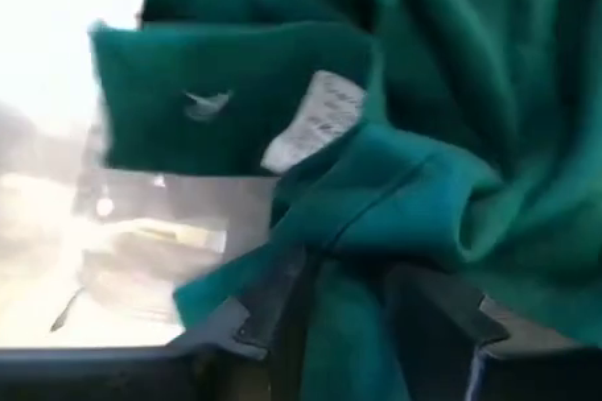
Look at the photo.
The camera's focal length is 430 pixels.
Within 2.6 centimetres, is the end effector aimed at the dark teal towel at [502, 145]?
=> No
The dark teal towel at [502, 145] — depth? Tell me briefly.
=> I'd estimate 11 centimetres.
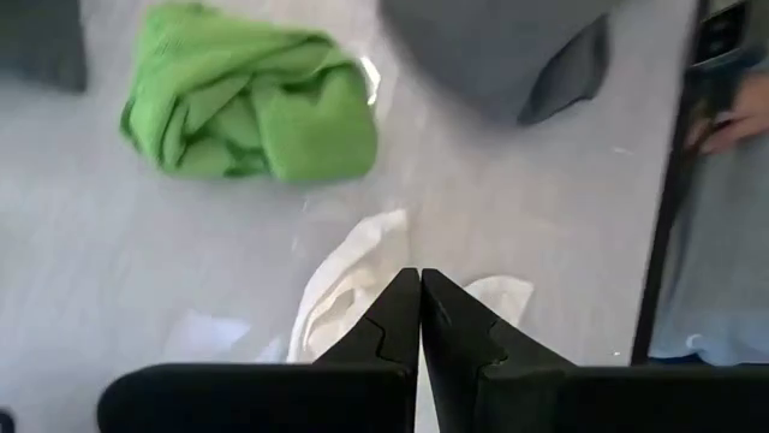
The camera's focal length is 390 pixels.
The lime green towel at [246, 108] — depth? Tell me briefly.
=> I'd estimate 24 centimetres.
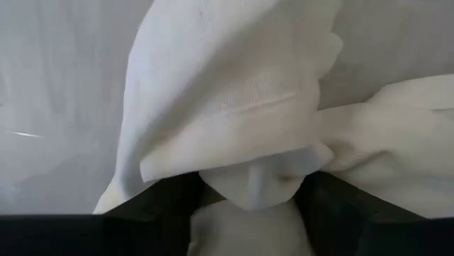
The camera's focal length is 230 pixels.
The cream towel at [252, 186] — depth? Tell me briefly.
=> I'd estimate 8 centimetres.
